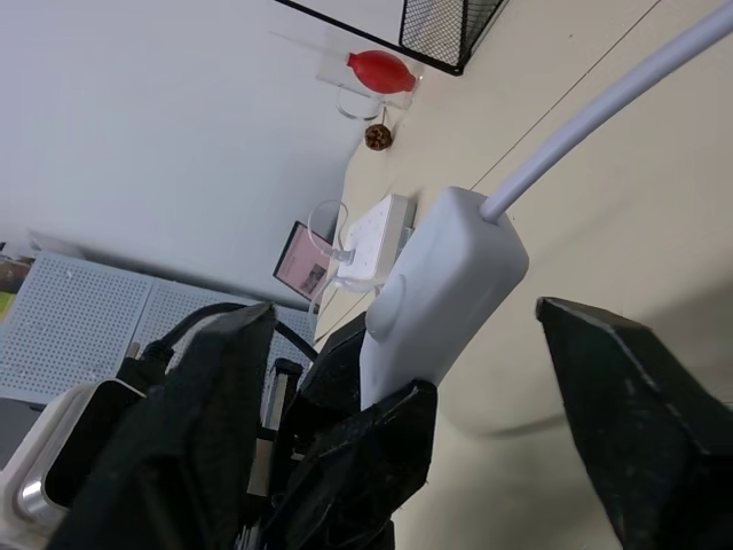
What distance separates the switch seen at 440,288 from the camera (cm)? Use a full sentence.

Along the camera's viewing axis, the switch seen at 440,288 is 8.4 cm out.

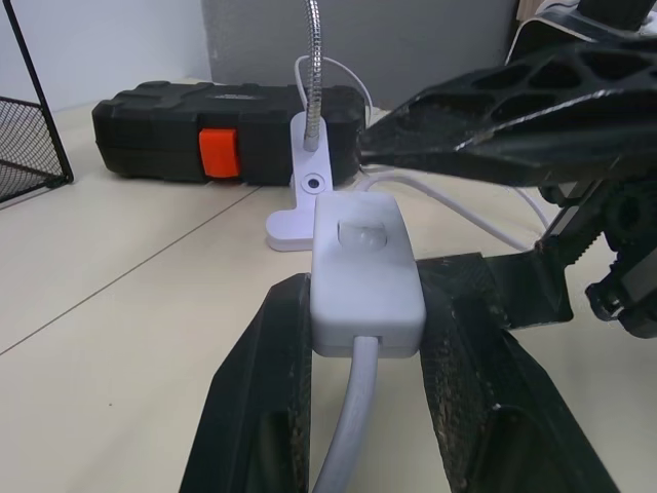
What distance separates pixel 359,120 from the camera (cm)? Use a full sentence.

Along the camera's viewing axis, pixel 359,120 is 34.8 cm out.

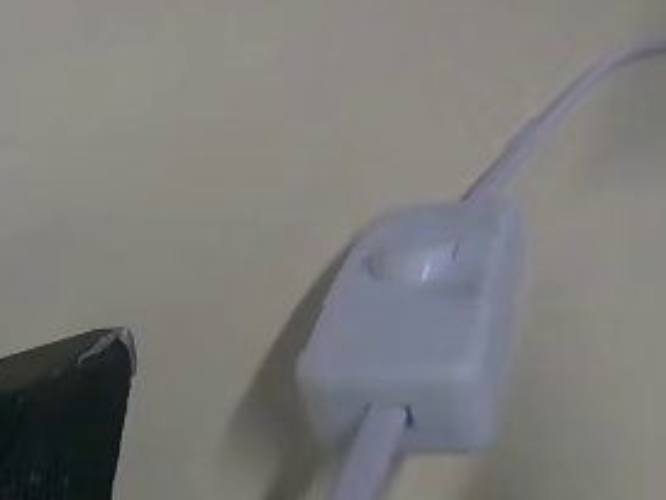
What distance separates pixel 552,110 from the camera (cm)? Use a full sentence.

Along the camera's viewing axis, pixel 552,110 is 22.7 cm out.

